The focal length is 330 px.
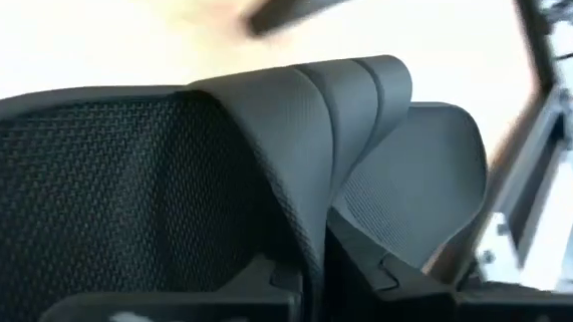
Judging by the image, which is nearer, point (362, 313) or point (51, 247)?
point (362, 313)

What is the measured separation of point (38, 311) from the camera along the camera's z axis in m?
0.080

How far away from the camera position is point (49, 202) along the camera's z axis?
84mm

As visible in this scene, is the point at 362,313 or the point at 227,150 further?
the point at 227,150

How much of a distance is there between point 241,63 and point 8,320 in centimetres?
11.4

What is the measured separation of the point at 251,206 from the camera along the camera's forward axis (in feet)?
0.306

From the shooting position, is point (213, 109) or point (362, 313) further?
point (213, 109)

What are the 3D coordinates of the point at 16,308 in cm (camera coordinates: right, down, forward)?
(-6.8, 3.7, 7.8)

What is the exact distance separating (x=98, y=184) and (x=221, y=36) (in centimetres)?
7.8

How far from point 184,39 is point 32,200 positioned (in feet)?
0.248

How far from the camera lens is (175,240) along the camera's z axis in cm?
9.7

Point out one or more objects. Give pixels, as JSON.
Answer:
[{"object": "ribbed strap", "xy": [307, 127]}]

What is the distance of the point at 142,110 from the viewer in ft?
0.316

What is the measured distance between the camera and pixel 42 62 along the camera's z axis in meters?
0.095

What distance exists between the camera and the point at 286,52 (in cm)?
15.7

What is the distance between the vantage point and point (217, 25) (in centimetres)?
13.4

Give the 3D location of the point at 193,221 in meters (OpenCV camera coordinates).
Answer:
(-0.029, 0.018, 0.097)
